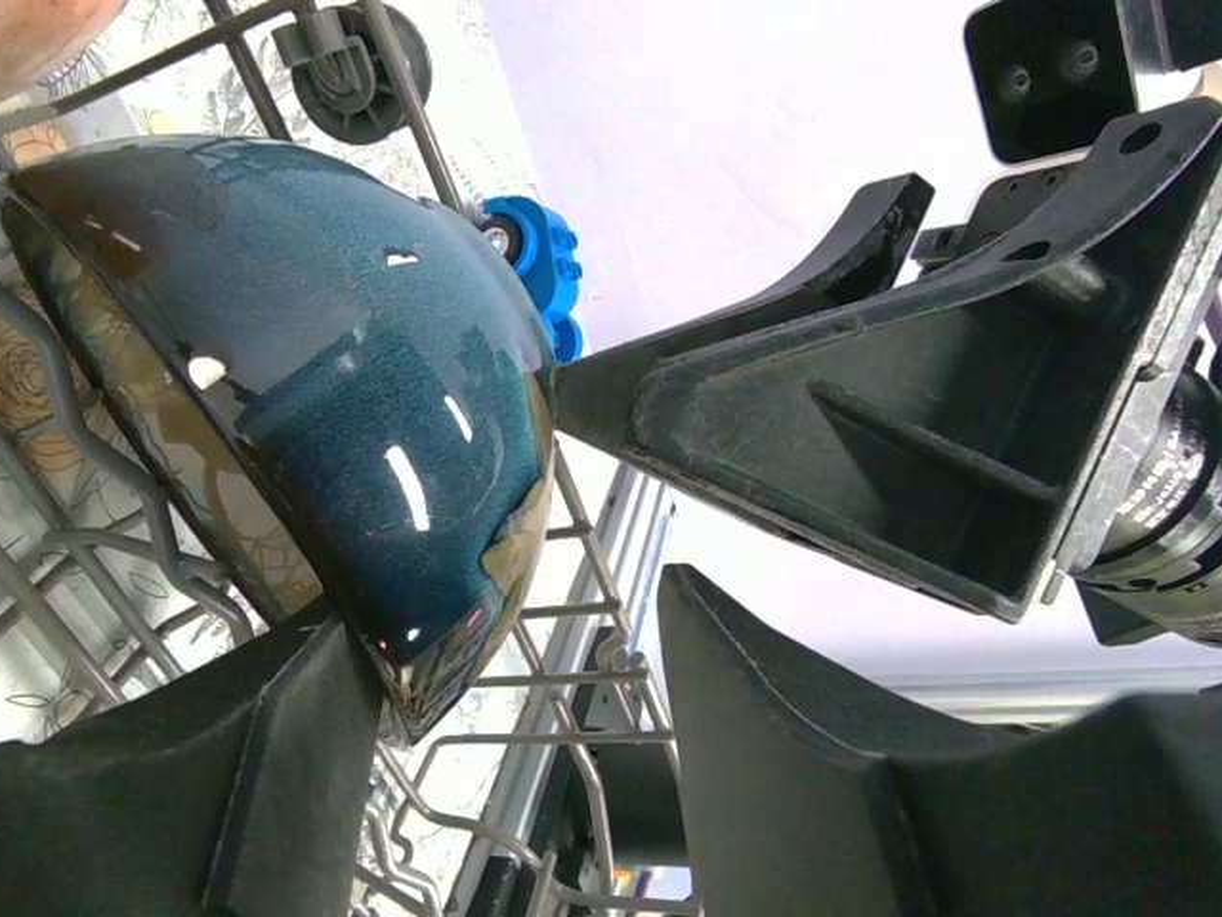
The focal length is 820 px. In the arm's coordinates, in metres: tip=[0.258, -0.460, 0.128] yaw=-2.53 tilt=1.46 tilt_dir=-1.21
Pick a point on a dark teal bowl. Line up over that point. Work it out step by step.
Dark teal bowl: pixel (302, 363)
Going straight down, the gripper lands at: (94, 628)
Error right in the image: about -0.057 m (as if seen from straight overhead; perspective puts the point's pixel right of the landing spot)
Error up in the image: about 0.012 m
Image right, in the arm's axes = (cos(yaw), sin(yaw)) = (cos(-2.53), sin(-2.53)) = (-0.819, -0.574)
Image up, in the arm's axes = (-sin(yaw), cos(yaw)) = (0.574, -0.819)
Move = error right * image right + error up * image up = -0.057 * (-0.819, -0.574) + 0.012 * (0.574, -0.819) = (0.054, 0.023) m
New position = tip + move = (0.258, -0.460) + (0.054, 0.023) = (0.312, -0.437) m
Length of the move = sqrt(0.054^2 + 0.023^2) = 0.059 m
Already lined up (within 0.02 m)? 0.059 >= 0.02, so no
